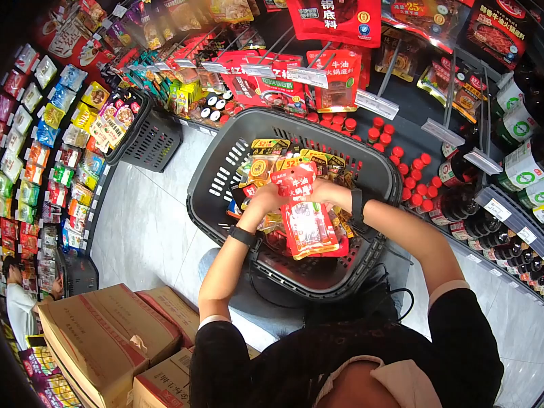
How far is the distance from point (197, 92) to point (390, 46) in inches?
37.97

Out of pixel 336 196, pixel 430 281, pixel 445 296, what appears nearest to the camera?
pixel 445 296

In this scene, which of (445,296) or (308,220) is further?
(308,220)

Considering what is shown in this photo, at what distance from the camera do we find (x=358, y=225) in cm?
39.5

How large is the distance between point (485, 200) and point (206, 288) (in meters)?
0.662

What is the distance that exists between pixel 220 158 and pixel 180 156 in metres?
0.733

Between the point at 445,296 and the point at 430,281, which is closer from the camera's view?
the point at 445,296

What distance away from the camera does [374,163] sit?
459mm

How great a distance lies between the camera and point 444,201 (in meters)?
0.490

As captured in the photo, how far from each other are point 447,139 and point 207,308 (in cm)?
53.5

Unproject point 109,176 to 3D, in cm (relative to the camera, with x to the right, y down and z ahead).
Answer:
(-143.2, -24.4, 140.6)

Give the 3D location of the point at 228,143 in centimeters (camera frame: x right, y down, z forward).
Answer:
(-13.5, -18.4, 61.1)

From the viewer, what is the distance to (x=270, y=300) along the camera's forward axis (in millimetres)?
461

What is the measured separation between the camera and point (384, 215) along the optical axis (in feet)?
1.088

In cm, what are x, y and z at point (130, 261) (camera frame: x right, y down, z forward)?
(-103.4, 40.1, 121.8)

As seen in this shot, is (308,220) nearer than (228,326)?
No

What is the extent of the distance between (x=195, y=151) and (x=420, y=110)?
1190mm

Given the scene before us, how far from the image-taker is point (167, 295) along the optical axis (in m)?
0.945

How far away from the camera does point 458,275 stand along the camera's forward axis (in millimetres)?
204

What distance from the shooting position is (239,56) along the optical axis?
0.472 m

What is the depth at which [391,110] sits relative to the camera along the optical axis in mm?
306

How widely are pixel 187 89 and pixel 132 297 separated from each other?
3.611ft

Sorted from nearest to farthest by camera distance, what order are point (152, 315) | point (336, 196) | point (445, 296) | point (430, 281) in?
point (445, 296) → point (430, 281) → point (336, 196) → point (152, 315)
